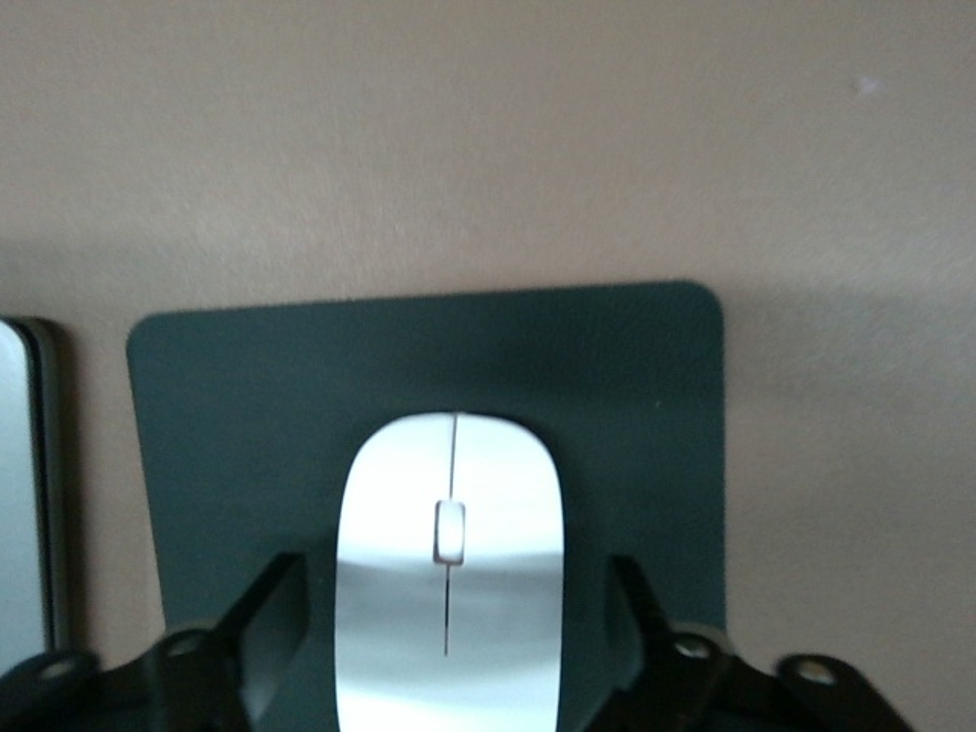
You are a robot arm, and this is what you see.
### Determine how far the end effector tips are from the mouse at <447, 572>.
Something like 2.2 cm.

